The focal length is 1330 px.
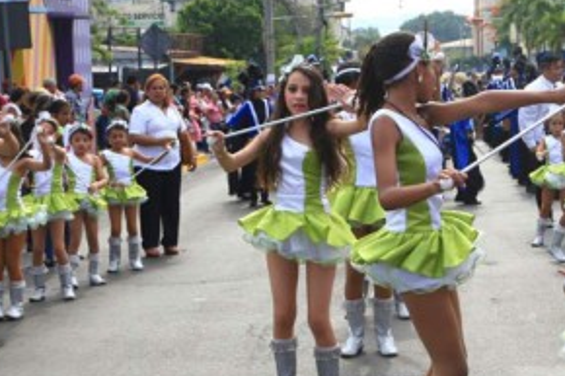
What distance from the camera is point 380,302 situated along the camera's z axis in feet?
30.2

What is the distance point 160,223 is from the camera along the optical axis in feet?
51.1

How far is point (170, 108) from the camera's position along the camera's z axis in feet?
47.7

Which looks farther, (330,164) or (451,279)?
(330,164)

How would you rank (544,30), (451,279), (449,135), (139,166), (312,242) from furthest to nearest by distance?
(544,30) > (449,135) > (139,166) > (312,242) > (451,279)

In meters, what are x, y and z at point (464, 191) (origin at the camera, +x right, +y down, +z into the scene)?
(2.62, 0.06, 19.08)

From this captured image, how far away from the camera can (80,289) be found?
13.0 meters

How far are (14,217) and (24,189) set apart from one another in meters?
1.57

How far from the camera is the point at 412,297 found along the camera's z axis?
232 inches

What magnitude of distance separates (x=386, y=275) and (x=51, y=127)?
540cm

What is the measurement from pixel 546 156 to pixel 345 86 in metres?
4.13

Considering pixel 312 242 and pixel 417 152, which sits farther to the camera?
pixel 312 242

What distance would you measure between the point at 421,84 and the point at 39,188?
278 inches

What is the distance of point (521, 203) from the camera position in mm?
19120

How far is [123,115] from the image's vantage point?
1551 centimetres

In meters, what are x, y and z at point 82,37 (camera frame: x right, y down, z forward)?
(-5.37, -4.04, 36.26)

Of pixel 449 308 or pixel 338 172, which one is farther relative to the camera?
pixel 338 172

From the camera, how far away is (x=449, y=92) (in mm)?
25154

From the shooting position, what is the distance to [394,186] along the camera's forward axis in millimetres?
5797

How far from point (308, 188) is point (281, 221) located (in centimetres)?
29

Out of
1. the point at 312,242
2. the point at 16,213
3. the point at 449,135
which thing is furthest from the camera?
the point at 449,135

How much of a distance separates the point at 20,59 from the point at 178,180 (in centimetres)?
1600

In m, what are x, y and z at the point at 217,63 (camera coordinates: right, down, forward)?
(-2.90, -5.55, 59.69)
